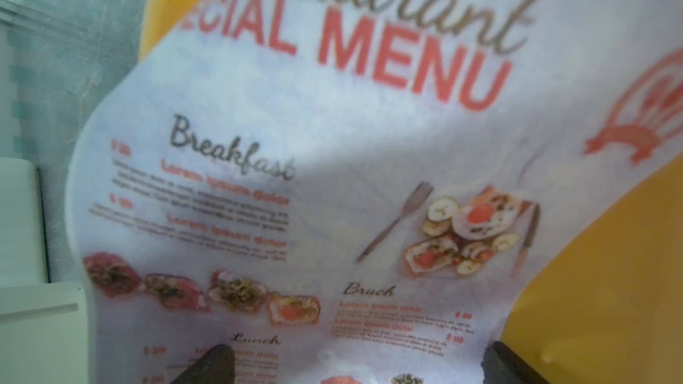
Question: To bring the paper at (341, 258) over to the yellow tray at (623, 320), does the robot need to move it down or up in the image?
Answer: down

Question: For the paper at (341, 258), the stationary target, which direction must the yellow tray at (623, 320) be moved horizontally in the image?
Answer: left

